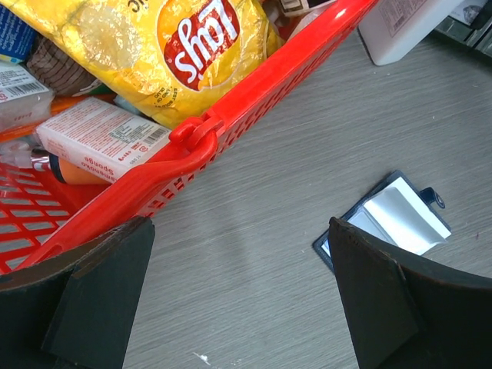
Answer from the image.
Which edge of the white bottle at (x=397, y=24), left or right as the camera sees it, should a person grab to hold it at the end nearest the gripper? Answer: left
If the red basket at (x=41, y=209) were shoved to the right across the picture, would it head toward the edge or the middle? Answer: the middle
